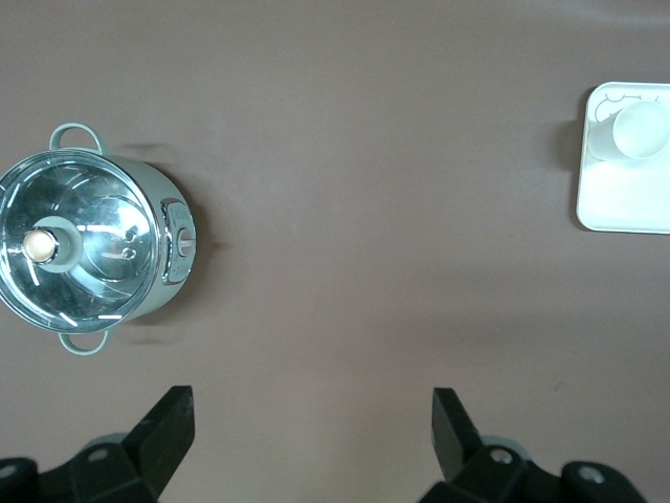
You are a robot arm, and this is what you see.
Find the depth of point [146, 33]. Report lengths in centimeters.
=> roughly 63.2 centimeters
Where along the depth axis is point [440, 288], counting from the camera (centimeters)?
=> roughly 64.9 centimeters
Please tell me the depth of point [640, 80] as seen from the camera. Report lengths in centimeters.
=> roughly 60.9 centimeters
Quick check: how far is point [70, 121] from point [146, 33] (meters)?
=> roughly 0.186 meters
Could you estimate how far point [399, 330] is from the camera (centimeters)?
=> roughly 65.8 centimeters
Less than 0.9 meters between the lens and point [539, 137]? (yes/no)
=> yes
